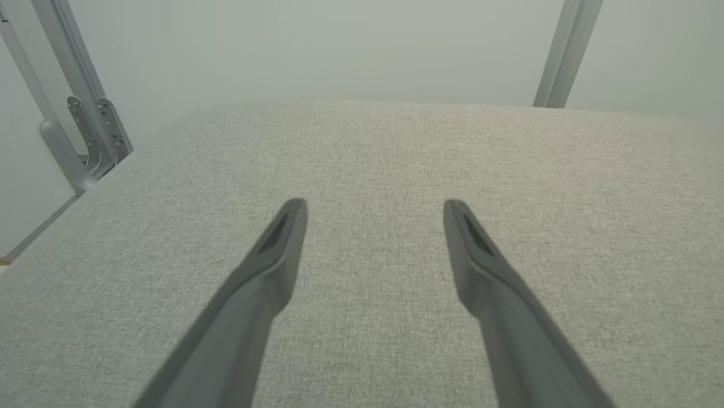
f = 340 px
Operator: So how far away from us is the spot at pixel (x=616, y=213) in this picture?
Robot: Approximately 25 cm.
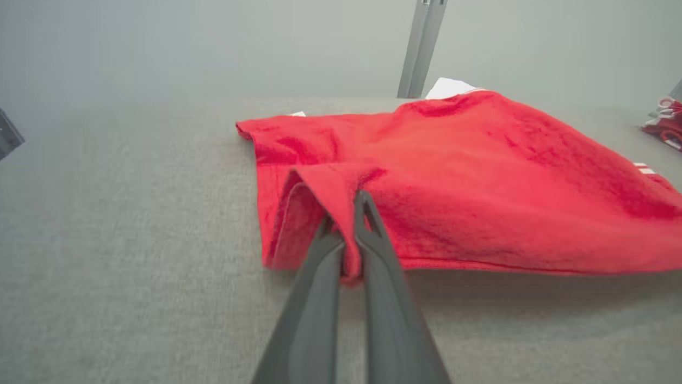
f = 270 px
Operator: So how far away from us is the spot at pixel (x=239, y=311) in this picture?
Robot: Approximately 16 cm.
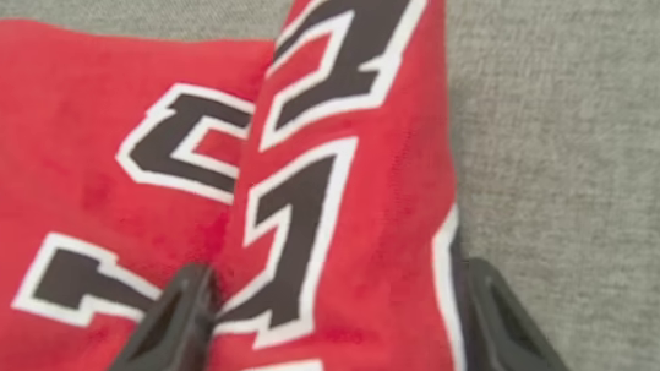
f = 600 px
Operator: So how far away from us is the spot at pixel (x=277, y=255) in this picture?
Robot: Approximately 9 cm.
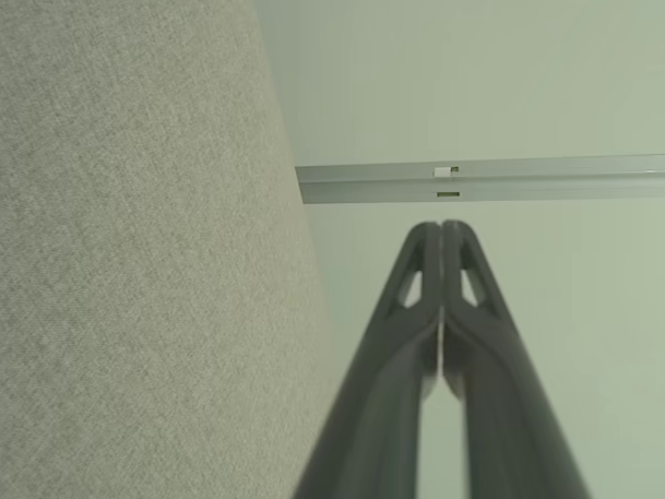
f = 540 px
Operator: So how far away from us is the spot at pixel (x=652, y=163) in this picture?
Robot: Approximately 66 cm.
